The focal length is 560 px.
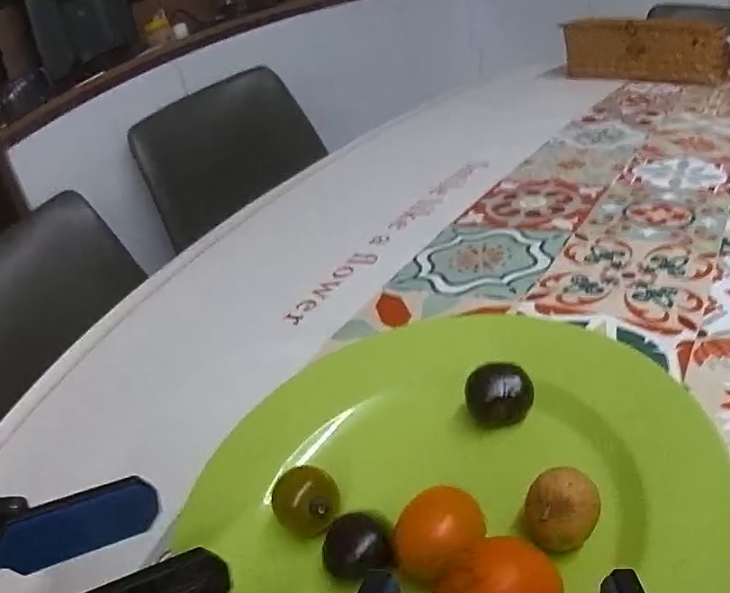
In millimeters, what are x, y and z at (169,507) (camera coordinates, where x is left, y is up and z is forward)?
(105, -100, 260)

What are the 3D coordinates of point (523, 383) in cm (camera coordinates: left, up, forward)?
(-6.4, -3.5, 21.7)

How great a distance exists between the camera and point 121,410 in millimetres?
357

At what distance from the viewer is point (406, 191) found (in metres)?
0.519

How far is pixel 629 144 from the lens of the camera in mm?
503

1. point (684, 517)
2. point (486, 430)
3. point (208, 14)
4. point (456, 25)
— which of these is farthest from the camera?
point (456, 25)

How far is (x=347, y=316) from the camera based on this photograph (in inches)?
13.92

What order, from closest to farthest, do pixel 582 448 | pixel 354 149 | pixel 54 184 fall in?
1. pixel 582 448
2. pixel 354 149
3. pixel 54 184

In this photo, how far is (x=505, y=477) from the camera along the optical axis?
0.661 feet

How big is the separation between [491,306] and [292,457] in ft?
0.472

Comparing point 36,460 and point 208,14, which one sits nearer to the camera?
point 36,460

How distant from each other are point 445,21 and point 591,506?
71.58 inches

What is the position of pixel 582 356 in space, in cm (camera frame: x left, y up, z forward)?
(-9.4, -2.5, 22.7)

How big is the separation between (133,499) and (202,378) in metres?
0.201

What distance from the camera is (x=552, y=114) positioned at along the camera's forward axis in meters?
0.652

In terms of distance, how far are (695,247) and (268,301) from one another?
29.8cm

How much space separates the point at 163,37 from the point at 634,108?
1.232 metres

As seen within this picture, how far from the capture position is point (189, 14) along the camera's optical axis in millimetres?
1440

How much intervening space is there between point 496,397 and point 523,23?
1.867 m

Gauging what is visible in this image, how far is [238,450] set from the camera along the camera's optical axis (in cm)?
24.7

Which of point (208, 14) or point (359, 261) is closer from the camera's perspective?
point (359, 261)

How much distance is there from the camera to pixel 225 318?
0.410 meters

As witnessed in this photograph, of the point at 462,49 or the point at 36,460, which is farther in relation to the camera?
the point at 462,49
